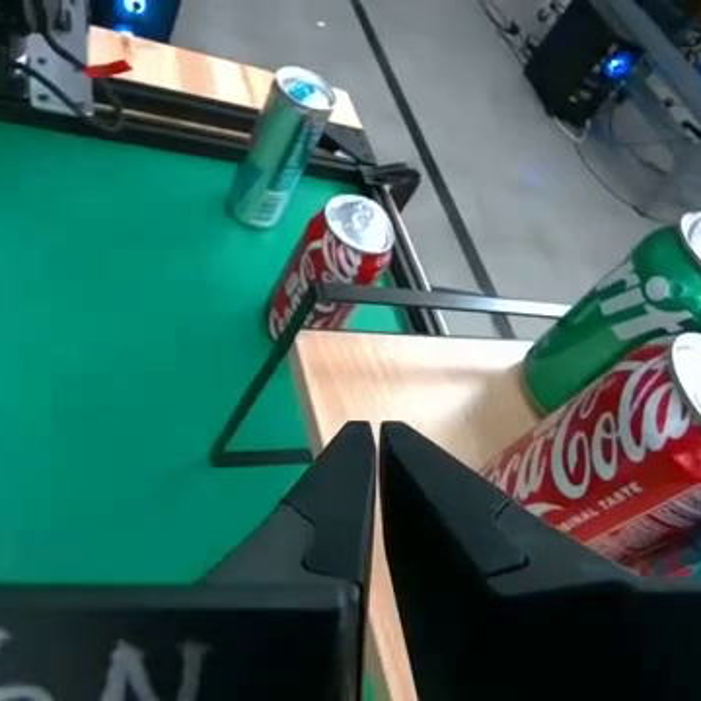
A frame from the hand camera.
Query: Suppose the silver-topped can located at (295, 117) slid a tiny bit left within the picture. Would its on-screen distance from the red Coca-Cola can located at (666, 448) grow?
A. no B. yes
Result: B
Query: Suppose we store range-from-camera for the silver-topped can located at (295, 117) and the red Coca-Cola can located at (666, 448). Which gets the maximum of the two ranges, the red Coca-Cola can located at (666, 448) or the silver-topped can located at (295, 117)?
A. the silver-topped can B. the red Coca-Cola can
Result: A
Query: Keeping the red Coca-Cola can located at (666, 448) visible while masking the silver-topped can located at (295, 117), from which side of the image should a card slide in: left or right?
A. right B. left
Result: B
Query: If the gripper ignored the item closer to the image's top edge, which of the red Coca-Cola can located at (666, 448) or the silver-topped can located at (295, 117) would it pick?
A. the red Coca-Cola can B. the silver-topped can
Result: A
